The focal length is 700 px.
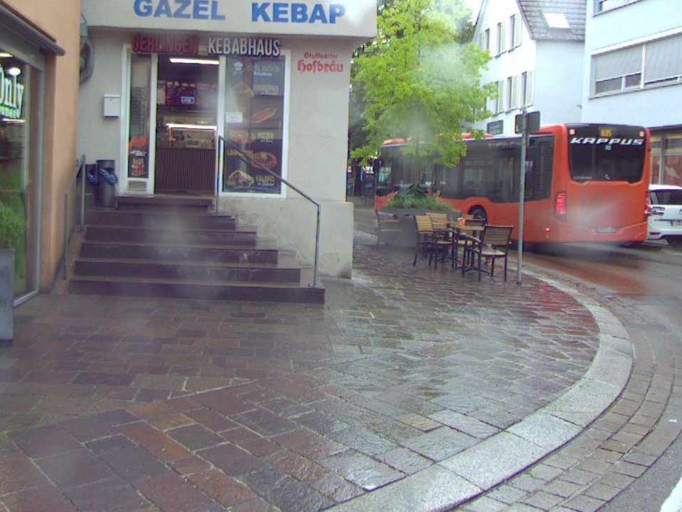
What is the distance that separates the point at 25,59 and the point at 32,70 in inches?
21.2

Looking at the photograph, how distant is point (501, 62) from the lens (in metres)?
32.0

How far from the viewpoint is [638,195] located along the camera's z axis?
17.1m

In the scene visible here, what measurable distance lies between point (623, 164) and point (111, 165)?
11723 mm

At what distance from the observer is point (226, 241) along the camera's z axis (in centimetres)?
889

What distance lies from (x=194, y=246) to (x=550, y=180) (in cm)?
1084

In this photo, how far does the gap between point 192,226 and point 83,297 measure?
1.79 metres

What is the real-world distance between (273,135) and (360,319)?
12.7 ft

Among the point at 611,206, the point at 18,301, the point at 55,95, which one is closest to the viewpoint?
the point at 18,301

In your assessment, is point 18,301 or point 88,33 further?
point 88,33

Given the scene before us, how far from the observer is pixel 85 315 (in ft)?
26.9

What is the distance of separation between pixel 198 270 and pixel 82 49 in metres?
4.02

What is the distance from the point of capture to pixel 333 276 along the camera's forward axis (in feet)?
34.2

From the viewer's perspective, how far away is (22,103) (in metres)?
7.60

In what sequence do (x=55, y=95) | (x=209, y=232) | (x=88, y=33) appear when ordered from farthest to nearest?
(x=88, y=33), (x=209, y=232), (x=55, y=95)

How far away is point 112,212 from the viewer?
29.3 feet

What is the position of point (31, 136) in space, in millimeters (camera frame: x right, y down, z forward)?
(-3570, -1313, 7576)

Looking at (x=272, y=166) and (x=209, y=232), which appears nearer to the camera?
(x=209, y=232)

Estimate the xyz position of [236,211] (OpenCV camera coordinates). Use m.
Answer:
(-1.57, -0.64, 10.25)

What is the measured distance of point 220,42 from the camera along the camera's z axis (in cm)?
997

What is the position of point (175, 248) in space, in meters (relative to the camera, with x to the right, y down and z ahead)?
(-2.09, -0.08, 8.57)

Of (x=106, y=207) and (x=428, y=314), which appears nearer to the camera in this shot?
(x=428, y=314)

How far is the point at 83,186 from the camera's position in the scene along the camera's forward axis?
9.68 metres
